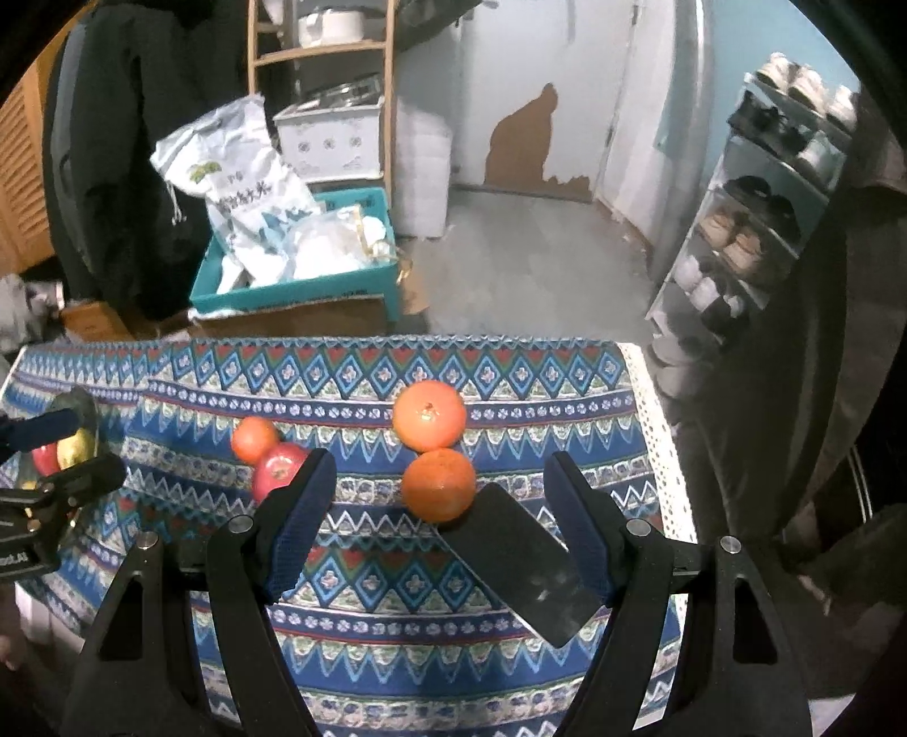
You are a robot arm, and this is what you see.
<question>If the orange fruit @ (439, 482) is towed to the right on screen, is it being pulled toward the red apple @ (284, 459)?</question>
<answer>no</answer>
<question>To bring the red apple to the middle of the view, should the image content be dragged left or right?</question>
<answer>right</answer>
